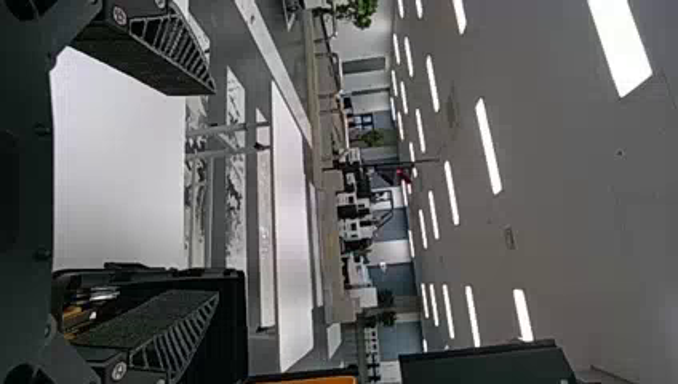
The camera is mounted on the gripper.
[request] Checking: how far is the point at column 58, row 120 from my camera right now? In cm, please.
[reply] approx. 43 centimetres
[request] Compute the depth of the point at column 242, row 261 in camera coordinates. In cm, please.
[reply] approx. 284 centimetres
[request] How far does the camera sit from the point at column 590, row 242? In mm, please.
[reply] approx. 2625 millimetres
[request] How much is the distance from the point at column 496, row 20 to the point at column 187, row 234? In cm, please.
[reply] approx. 392 centimetres
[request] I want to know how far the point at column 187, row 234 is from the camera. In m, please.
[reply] approx. 2.06 metres
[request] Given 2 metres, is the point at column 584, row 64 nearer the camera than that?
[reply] no
